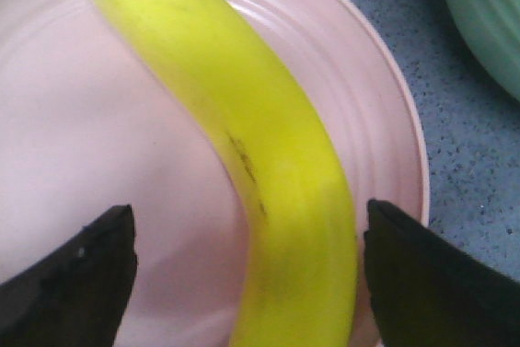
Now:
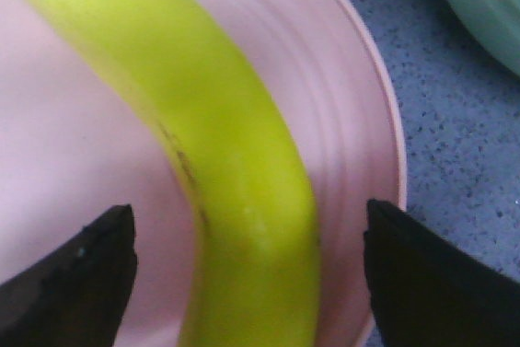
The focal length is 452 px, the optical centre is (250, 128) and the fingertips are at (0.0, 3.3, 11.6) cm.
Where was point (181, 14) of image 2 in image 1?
[245, 42]
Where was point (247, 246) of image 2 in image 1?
[298, 238]
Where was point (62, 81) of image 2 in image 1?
[137, 94]
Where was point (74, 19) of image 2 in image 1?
[158, 43]
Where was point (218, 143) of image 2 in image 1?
[277, 147]
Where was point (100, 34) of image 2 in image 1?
[181, 56]
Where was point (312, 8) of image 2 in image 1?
[347, 41]
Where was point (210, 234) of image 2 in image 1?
[268, 225]
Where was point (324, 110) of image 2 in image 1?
[357, 130]
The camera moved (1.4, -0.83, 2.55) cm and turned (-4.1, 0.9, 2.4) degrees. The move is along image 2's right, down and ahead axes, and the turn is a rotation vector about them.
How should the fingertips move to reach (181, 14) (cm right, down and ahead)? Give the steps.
Match in image 1: (245, 42)
Lens distortion: small
Without the rotation = (245, 42) rotated by (4.1, -0.9, -2.4) degrees = (233, 8)
Shift in x = 233 - 181 = 52 px
Pixels from centre = 233 - 250 = -17 px
Depth = (focal length * move right - pixels from centre * move ahead) / shift = (452 * 1.4 - (-17) * 2.55) / 52 = (632.8 - (-43.35)) / 52 = 676.15 / 52 = 13.0 cm
Right of the camera = (x - centre x) * depth / focal length = (181 - 250) * 13.0 / 452 = -2.0 cm
Down from the camera = (y - centre y) * depth / focal length = (14 - 128) * 13.0 / 452 = -3.3 cm
Offset = (right, down, depth) - fingertips = (-2.0, -3.3, 13.0) - (0.0, 3.3, 11.6) = (-2.0, -6.6, 1.4) cm
Would the fingertips close on that exact spot? no
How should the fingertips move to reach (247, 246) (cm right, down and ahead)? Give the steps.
Match in image 1: (298, 238)
Lens distortion: small
Without the rotation = (298, 238) rotated by (4.1, -0.9, -2.4) degrees = (294, 202)
Shift in x = 294 - 247 = 47 px
Pixels from centre = 294 - 250 = 44 px
Depth = (focal length * move right - pixels from centre * move ahead) / shift = (452 * 1.4 - 44 * 2.55) / 47 = (632.8 - 112.2) / 47 = 520.6 / 47 = 11.1 cm
Right of the camera = (x - centre x) * depth / focal length = (247 - 250) * 11.1 / 452 = -0.1 cm
Down from the camera = (y - centre y) * depth / focal length = (246 - 128) * 11.1 / 452 = 2.9 cm
Offset = (right, down, depth) - fingertips = (-0.1, 2.9, 11.1) - (0.0, 3.3, 11.6) = (-0.1, -0.4, -0.5) cm
Would the fingertips close on that exact spot? yes
